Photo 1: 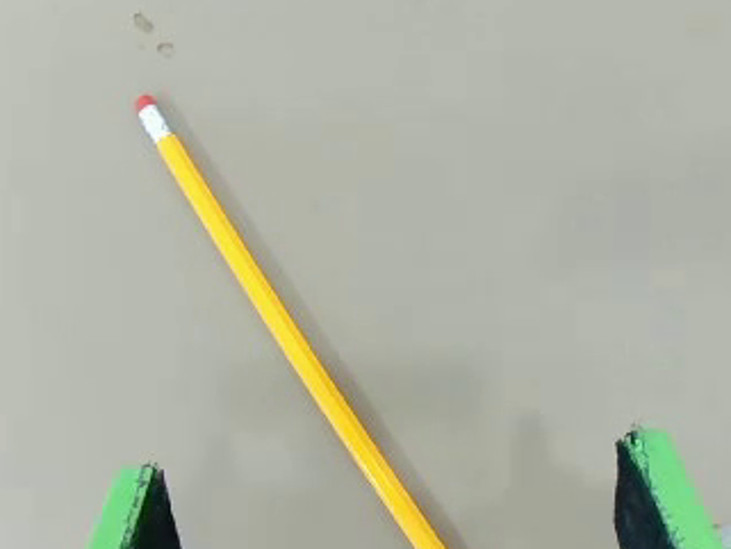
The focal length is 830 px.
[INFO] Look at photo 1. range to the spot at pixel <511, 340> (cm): 24.3
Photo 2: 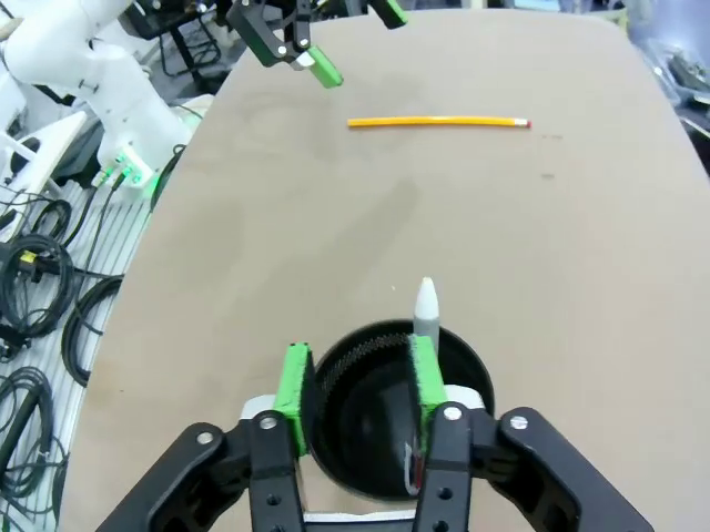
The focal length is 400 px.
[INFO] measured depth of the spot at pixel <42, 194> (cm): 74.7
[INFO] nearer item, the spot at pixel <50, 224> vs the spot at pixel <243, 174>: spot at pixel <243, 174>
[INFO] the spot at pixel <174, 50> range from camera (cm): 261.1
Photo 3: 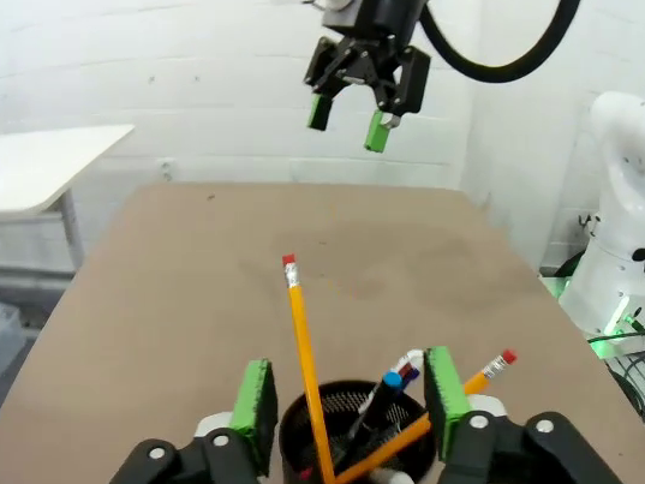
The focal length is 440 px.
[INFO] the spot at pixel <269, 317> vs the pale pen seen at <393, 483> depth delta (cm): 26.2
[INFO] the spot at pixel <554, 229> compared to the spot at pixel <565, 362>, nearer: spot at pixel <565, 362>
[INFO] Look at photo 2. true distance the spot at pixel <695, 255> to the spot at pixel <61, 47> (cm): 78.0
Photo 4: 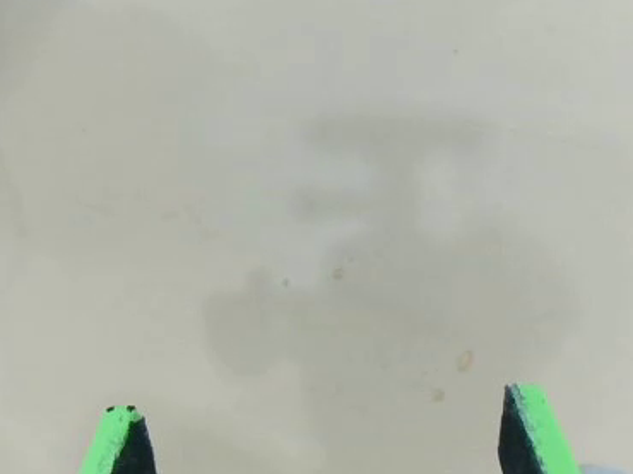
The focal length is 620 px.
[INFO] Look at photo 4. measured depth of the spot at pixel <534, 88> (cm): 28.6
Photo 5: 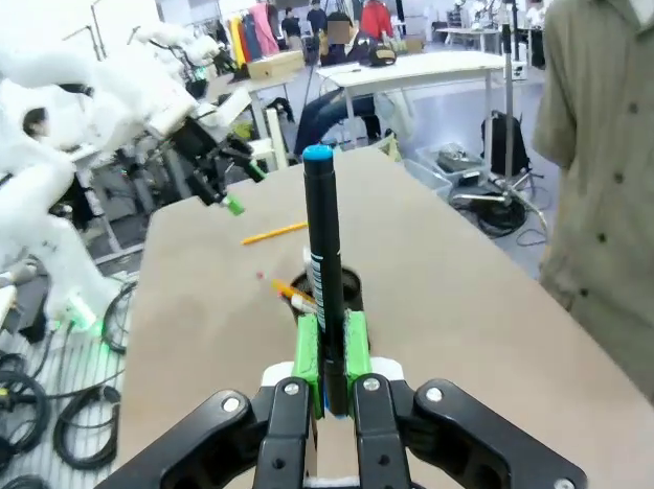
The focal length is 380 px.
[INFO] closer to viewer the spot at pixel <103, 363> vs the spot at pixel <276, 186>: spot at pixel <103, 363>
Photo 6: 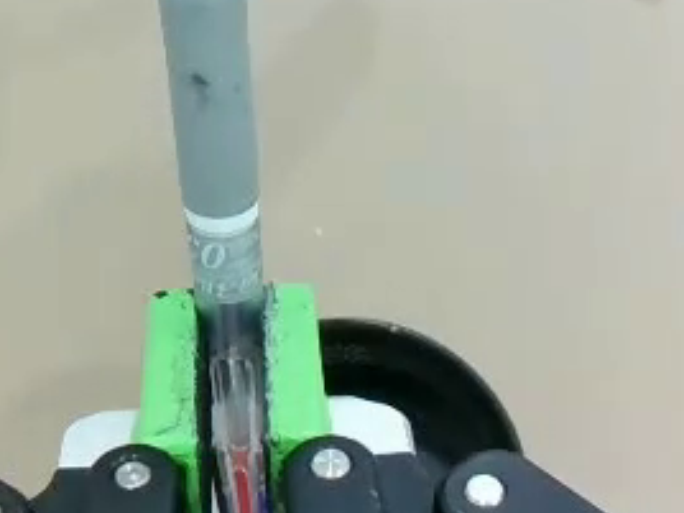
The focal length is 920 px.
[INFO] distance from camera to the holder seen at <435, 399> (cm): 21.3
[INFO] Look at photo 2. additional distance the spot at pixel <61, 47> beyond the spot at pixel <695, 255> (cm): 14.8
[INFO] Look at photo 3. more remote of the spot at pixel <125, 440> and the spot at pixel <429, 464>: spot at pixel <125, 440>
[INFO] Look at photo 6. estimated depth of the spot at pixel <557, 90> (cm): 34.6
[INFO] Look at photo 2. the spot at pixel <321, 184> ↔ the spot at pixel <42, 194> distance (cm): 82.0
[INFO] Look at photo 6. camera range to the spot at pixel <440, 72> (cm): 35.4
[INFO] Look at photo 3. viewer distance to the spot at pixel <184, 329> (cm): 40.9
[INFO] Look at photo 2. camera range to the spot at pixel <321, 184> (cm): 36.9
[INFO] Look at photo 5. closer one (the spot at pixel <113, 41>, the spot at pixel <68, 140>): spot at pixel <68, 140>
